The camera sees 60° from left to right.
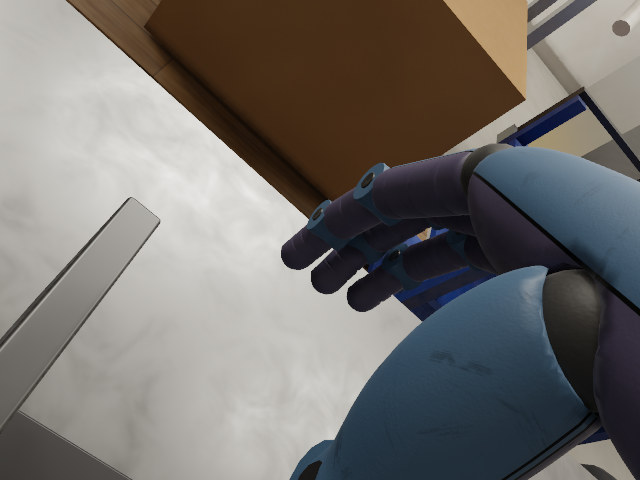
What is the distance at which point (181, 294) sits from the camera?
0.496 meters

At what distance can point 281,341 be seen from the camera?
550 mm

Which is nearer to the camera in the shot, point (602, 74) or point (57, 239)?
point (57, 239)

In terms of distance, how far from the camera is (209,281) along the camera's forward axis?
52.3 cm

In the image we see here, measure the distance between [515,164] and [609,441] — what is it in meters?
3.347

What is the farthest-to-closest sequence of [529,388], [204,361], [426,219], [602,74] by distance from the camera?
[602,74]
[204,361]
[426,219]
[529,388]

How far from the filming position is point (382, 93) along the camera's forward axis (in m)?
1.609

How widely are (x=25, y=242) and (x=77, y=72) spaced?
19.1 cm

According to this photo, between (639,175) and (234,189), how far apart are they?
8.961 ft

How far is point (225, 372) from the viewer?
1.614 feet

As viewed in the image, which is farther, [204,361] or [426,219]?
[204,361]

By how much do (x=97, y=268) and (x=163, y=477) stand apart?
0.857 ft

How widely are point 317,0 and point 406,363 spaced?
1543mm

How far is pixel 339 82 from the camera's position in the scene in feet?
5.329

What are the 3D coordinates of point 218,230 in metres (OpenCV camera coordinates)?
(-0.103, -0.010, 0.558)

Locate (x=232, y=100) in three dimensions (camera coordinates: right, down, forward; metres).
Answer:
(-0.282, -0.449, 1.770)

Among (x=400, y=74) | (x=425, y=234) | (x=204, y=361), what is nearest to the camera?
(x=204, y=361)

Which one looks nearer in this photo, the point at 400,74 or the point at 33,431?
the point at 33,431

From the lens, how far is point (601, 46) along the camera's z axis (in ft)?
17.446

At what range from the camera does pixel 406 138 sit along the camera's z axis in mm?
1686

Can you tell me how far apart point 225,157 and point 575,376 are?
56.0cm

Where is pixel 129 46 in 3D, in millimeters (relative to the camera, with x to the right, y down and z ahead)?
(-558, -567, 1610)

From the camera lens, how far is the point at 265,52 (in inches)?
64.03
